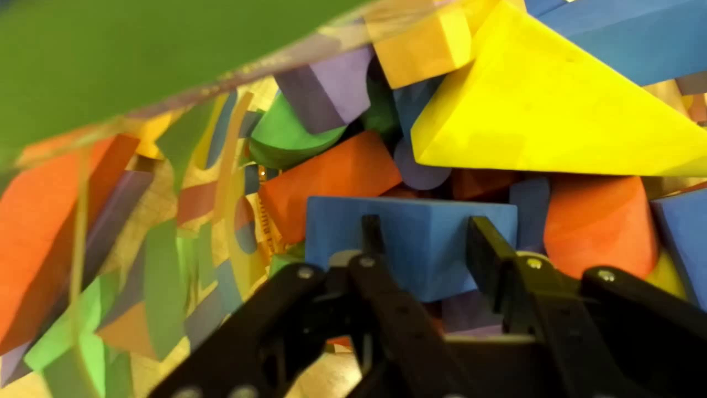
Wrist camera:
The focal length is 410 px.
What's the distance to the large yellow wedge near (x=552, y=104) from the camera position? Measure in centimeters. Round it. about 17cm
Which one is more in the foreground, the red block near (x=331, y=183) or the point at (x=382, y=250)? the point at (x=382, y=250)
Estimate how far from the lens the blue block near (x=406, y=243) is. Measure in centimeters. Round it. about 16cm
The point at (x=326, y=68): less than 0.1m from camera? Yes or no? no
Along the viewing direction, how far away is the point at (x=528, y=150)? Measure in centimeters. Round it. about 19cm
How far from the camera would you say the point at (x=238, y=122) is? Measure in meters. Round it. about 0.19m
